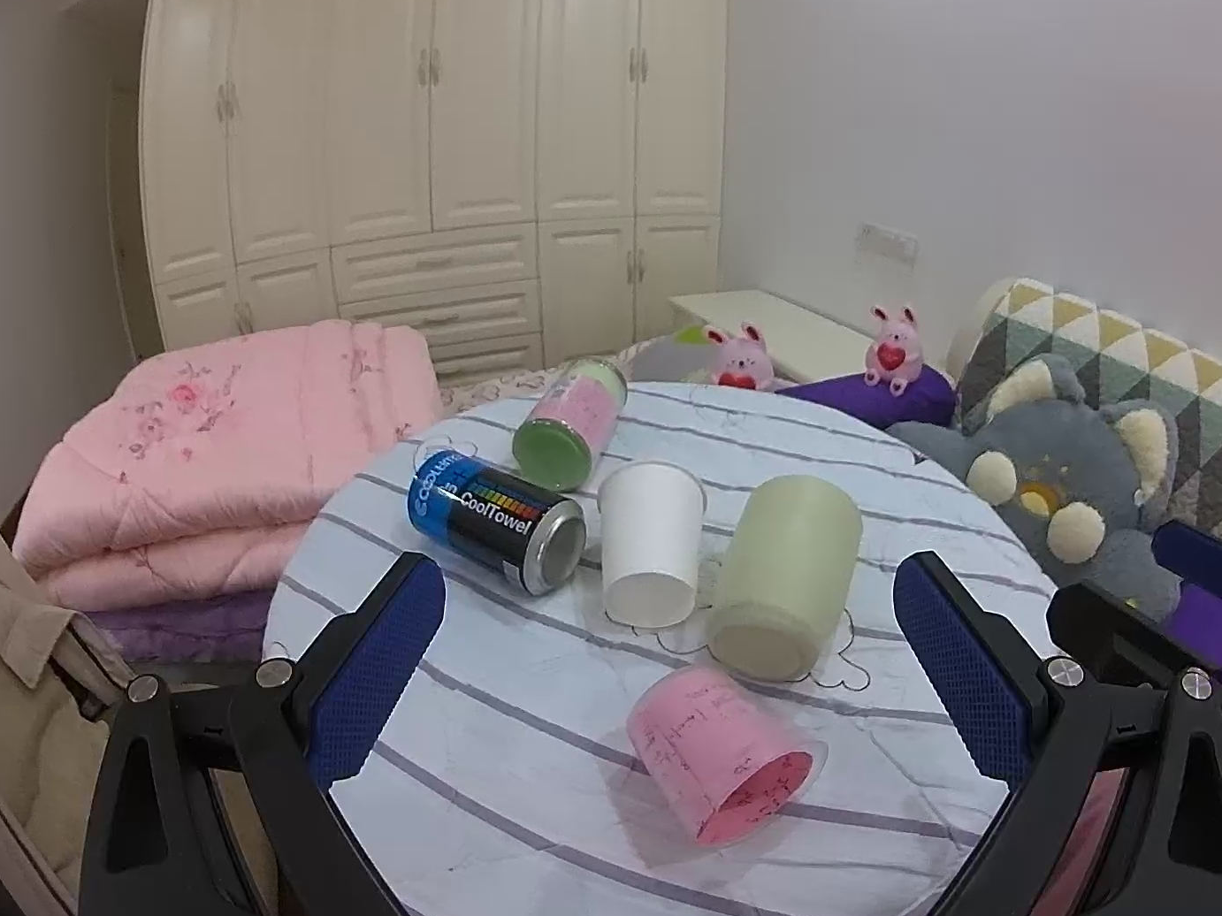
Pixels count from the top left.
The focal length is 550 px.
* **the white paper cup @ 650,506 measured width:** 6 centimeters
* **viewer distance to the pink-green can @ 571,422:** 41 centimeters
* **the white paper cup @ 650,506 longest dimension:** 10 centimeters
